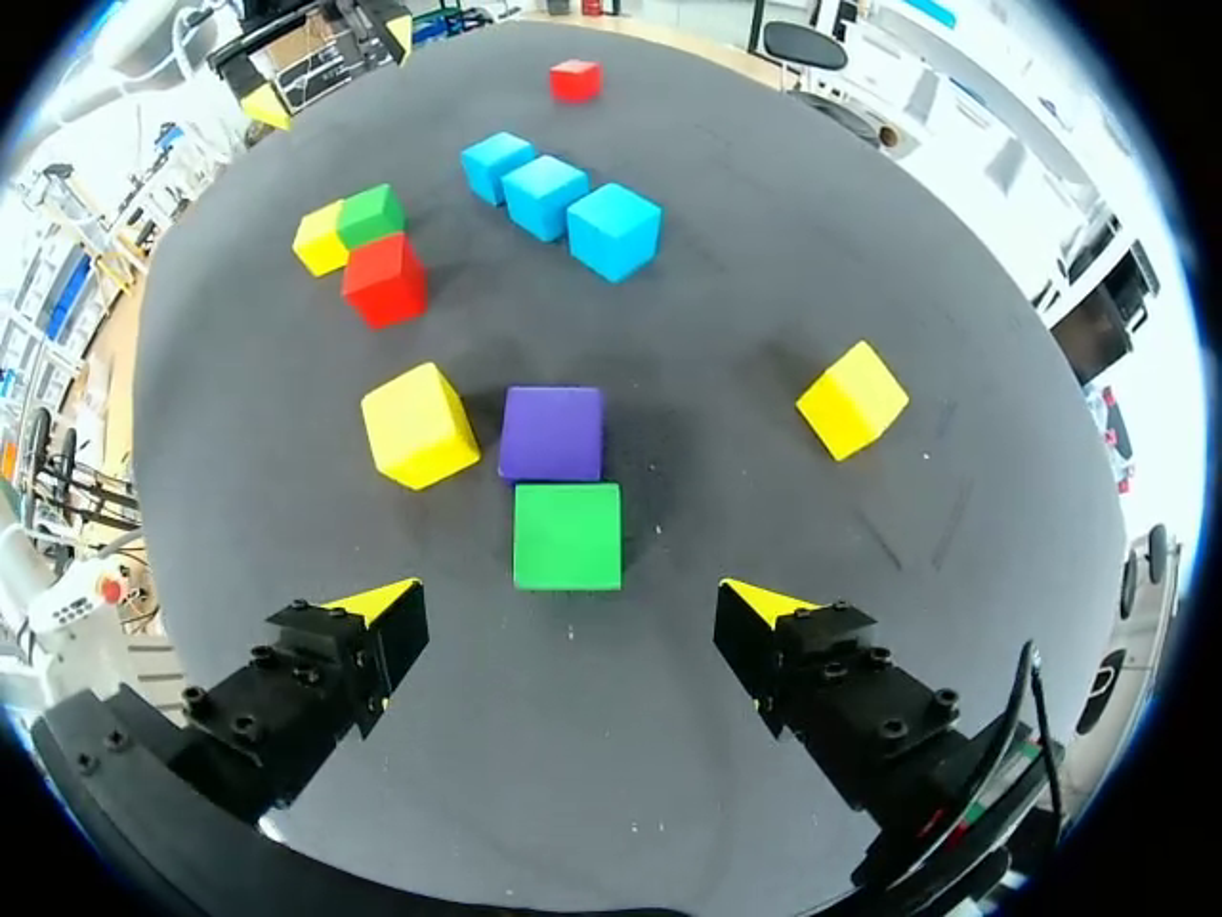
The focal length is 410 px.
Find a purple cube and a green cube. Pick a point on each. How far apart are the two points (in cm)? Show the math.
Purple cube: at (554, 425), depth ≈ 12.0 cm
Green cube: at (566, 524), depth ≈ 11.0 cm
Offset across the image ≈ 2.8 cm
Depth offset = 12.0 - 11.0 = 1.0 cm
Distance = √(offset across the image² + depth offset²) = √(2.8² + 1.0²) = 3.0 cm
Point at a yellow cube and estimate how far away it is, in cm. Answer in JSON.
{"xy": [422, 440], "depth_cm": 12.0}
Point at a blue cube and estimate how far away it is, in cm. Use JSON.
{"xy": [613, 220], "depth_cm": 14.7}
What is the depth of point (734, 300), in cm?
16.8
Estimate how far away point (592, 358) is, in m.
0.161
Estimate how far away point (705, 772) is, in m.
0.108
